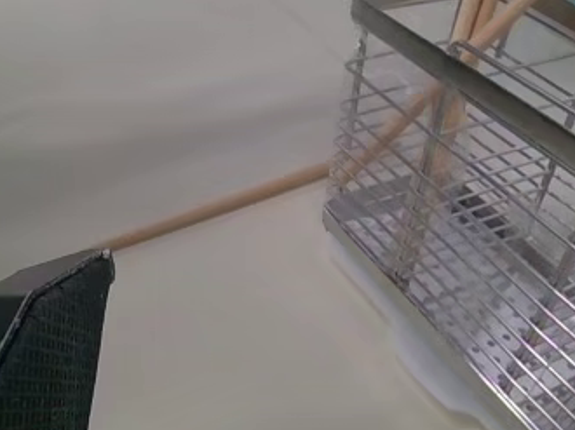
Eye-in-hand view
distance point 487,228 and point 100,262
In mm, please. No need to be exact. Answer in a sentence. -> The direct distance between point 487,228 and point 100,262 works out to 197 mm.
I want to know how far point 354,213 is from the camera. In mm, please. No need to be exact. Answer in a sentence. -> Seen from the camera, point 354,213 lies at a depth of 353 mm.
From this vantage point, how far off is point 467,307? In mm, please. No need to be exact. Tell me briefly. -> The camera is separated from point 467,307 by 296 mm.
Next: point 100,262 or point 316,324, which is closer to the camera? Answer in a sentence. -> Of point 100,262 and point 316,324, nearest the camera position is point 100,262.
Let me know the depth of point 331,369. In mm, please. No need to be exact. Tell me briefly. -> Point 331,369 is at a depth of 308 mm.
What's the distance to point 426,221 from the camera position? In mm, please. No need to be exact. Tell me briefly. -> Point 426,221 is at a depth of 296 mm.
